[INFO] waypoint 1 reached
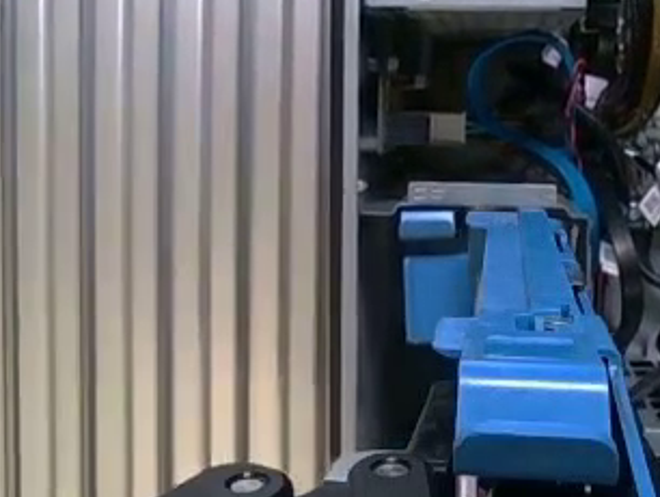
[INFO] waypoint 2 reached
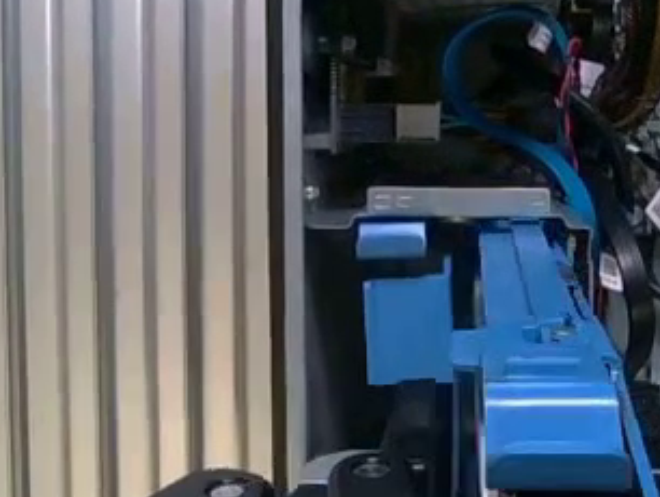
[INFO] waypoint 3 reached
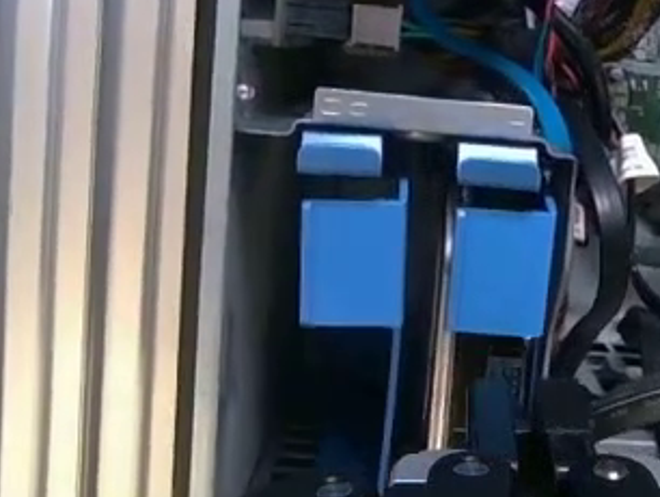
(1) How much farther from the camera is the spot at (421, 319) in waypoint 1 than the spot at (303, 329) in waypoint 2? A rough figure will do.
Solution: 6 centimeters
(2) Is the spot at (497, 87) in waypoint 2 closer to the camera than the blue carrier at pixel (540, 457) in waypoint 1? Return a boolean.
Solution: False
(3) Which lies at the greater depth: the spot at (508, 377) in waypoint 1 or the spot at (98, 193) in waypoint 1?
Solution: The spot at (98, 193) in waypoint 1
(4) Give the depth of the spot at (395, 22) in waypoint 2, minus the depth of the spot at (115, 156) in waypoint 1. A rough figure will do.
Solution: -17 centimeters
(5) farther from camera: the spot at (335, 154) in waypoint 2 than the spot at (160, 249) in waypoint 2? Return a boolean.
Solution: False
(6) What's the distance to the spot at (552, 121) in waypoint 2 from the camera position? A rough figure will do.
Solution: About 25 centimeters
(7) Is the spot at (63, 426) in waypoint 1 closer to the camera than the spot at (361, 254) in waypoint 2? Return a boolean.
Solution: False
